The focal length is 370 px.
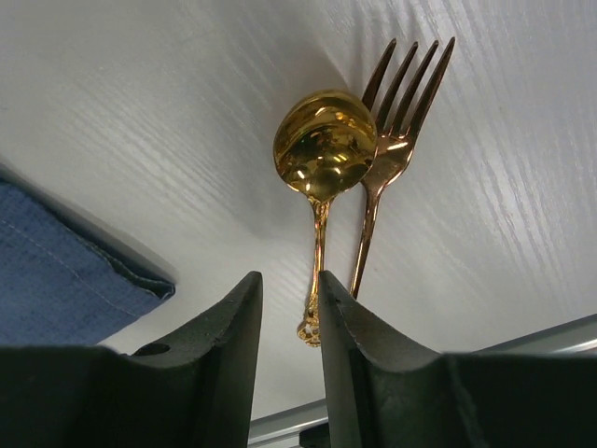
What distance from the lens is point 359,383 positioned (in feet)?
0.18

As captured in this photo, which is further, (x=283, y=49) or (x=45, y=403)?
(x=283, y=49)

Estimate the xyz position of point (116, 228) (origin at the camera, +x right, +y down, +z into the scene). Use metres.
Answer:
(-0.078, 0.000, 0.155)

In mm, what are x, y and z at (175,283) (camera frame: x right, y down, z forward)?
(-61, 28, 181)

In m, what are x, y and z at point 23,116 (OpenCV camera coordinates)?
(-0.092, -0.037, 0.120)

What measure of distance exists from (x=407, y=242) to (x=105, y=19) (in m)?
0.14

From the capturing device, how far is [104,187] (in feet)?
0.46

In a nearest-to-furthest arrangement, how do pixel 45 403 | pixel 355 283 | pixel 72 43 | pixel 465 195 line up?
pixel 45 403, pixel 72 43, pixel 465 195, pixel 355 283

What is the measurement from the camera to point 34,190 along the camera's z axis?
140mm

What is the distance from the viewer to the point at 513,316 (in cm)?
21.0

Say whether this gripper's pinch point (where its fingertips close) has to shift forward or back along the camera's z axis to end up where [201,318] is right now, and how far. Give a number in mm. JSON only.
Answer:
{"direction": "back", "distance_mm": 56}

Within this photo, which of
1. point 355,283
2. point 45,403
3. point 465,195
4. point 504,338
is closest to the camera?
point 45,403

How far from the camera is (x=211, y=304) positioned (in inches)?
7.62

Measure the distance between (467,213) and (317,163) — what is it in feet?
0.25

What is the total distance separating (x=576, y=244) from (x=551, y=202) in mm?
36

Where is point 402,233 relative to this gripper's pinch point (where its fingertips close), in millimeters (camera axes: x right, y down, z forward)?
(50, -17, 14)

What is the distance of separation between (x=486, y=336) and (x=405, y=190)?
13.5cm

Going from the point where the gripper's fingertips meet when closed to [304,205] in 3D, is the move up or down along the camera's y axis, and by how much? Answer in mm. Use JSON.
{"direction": "up", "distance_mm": 29}

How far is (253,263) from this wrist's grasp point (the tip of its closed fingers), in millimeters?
30

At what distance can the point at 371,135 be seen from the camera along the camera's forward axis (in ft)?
0.38

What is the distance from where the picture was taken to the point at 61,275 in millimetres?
166

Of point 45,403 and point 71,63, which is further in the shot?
point 71,63

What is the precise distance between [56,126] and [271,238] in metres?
0.09

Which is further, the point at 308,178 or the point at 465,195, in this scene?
the point at 465,195

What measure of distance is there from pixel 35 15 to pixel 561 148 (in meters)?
0.18

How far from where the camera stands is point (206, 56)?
0.11 metres

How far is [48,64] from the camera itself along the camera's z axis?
0.361 ft
